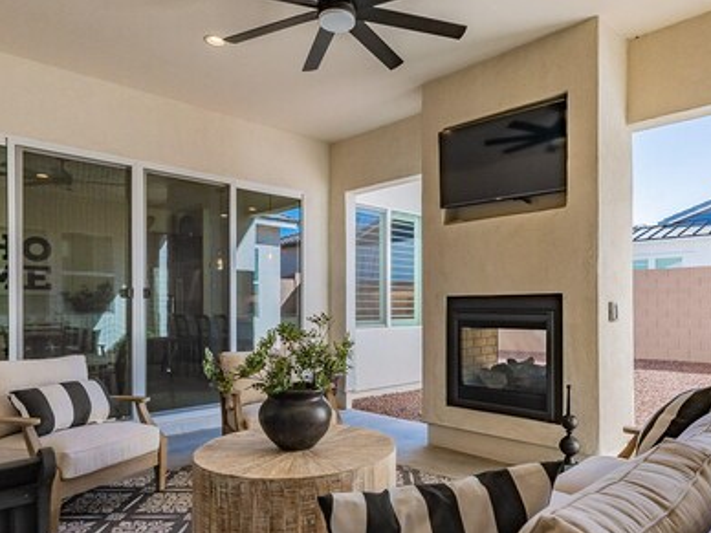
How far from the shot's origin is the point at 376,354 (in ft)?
21.4

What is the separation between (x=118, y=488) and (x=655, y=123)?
4188 mm

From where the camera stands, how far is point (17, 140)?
4.21 m

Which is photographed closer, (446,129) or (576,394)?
(576,394)

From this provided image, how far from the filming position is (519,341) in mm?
3770

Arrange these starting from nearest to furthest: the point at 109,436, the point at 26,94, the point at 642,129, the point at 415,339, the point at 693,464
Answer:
the point at 693,464
the point at 109,436
the point at 642,129
the point at 26,94
the point at 415,339

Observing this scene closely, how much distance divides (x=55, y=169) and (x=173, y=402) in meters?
2.10

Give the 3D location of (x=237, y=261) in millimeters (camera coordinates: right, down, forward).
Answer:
(-1108, -36, 5338)

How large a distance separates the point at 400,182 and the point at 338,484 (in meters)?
3.72

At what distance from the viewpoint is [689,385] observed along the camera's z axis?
5.79 m

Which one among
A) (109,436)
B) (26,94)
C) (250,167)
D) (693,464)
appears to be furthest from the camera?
(250,167)

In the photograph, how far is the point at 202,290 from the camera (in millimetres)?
5120

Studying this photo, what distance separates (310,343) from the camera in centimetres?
270

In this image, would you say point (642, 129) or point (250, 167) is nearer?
point (642, 129)

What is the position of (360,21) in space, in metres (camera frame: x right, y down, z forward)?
(0.04, -1.24, 2.84)

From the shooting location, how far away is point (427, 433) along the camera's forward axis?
4.49m

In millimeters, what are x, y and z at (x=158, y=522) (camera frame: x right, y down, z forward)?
(-1010, 1339, 2836)

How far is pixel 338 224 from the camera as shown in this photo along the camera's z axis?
5930mm

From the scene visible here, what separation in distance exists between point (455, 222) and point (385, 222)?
268 cm

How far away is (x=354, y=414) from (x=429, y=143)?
279cm

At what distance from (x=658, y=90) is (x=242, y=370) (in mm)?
3141

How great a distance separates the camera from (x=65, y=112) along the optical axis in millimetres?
4424

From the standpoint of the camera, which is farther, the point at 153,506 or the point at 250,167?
the point at 250,167
